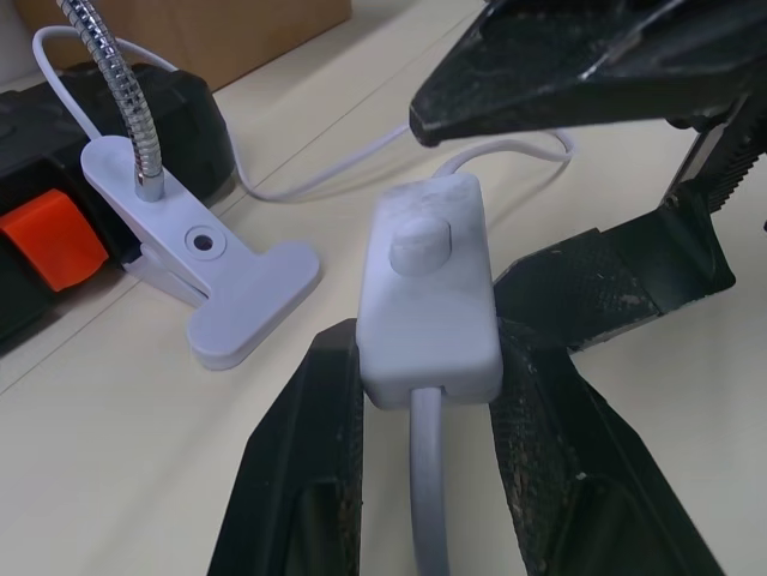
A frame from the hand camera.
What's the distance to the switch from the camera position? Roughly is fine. Roughly 9 cm.
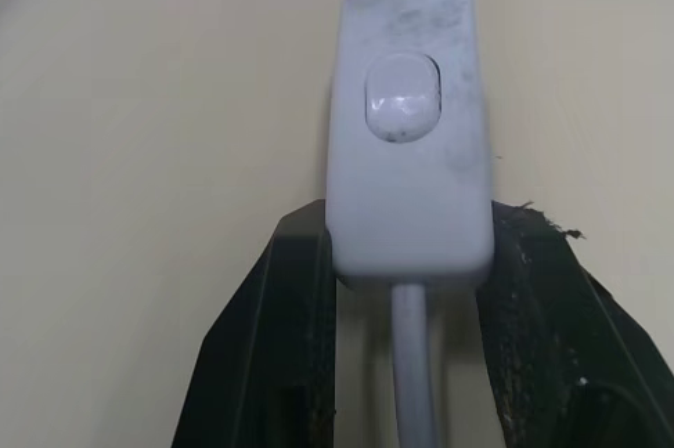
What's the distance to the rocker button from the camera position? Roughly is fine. Roughly 8 cm.
